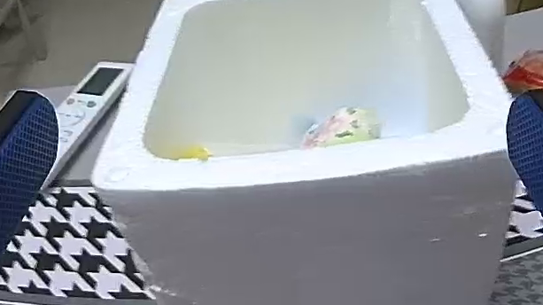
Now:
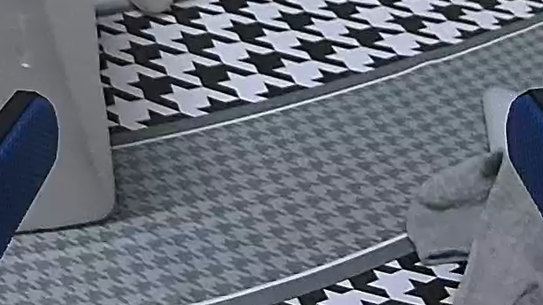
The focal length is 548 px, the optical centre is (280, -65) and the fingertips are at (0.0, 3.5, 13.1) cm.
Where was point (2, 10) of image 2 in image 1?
[486, 200]
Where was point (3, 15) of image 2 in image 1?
[486, 204]
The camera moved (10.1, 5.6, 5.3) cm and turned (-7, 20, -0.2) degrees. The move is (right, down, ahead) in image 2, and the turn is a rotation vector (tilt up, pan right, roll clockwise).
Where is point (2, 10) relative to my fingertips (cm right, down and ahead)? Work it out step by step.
Match in image 1: (486, 200)
Lens distortion: too large to triangulate
Estimated depth: about 16.2 cm
Right of the camera: about -9.1 cm
Down from the camera: about 2.5 cm
From the fingertips = (right, down, depth) - fingertips = (-9.1, 2.5, 16.2) - (0.0, 3.5, 13.1) = (-9.1, -1.0, 3.1) cm
Between the fingers? no
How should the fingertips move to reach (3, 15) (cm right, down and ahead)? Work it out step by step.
Match in image 1: (486, 204)
Lens distortion: too large to triangulate
Estimated depth: about 16.4 cm
Right of the camera: about -9.2 cm
Down from the camera: about 2.7 cm
From the fingertips = (right, down, depth) - fingertips = (-9.2, 2.7, 16.4) - (0.0, 3.5, 13.1) = (-9.2, -0.8, 3.3) cm
Between the fingers? no
